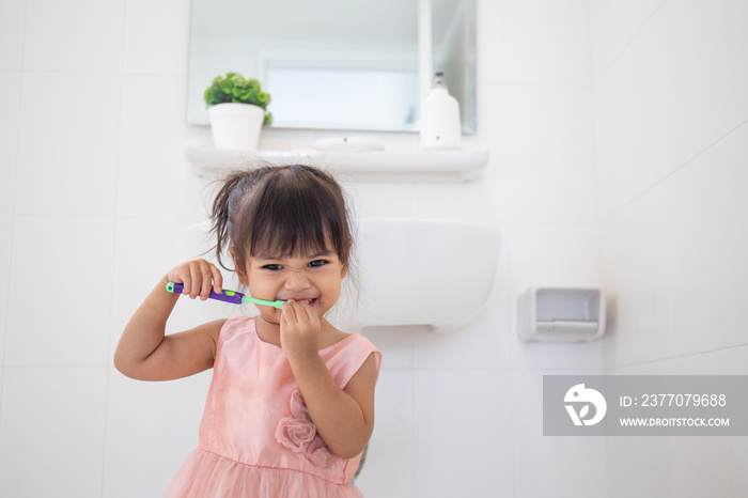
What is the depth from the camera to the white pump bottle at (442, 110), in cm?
172.9
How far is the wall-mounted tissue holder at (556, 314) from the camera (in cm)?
168.8
